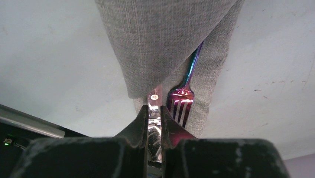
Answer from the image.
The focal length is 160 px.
Question: Depth-wise, the thin metal fork near (x=181, y=105) or the surface at (x=260, y=16): which comes first?
1) the thin metal fork near (x=181, y=105) 2) the surface at (x=260, y=16)
Answer: 2

Question: Are the camera and the thin metal spoon near (x=153, y=97) separated by more than 85 mm?
1) Yes 2) No
Answer: 1

Question: Please compute the straight-line distance between the thin metal fork near (x=181, y=105) and the surface at (x=287, y=18).
1) 116 mm 2) 72 mm 3) 307 mm 4) 189 mm
Answer: 1

Question: How far back from the small grey-beige cloth case near (x=164, y=44) is the surface at (x=287, y=18) along the optical axis?
1) 12 mm 2) 24 mm 3) 17 mm 4) 35 mm
Answer: 4

Question: How far into the scene is the surface at (x=70, y=72), counting from the camera?
1) 140 mm 2) 67 mm
Answer: 1

Question: Could you estimate how far the surface at (x=250, y=67) is from the camera?
1) 63 mm 2) 171 mm 3) 104 mm
Answer: 2

Question: What's the camera's distance to the surface at (x=130, y=150)?
1) 36 mm 2) 101 mm 3) 22 mm 4) 60 mm
Answer: 1

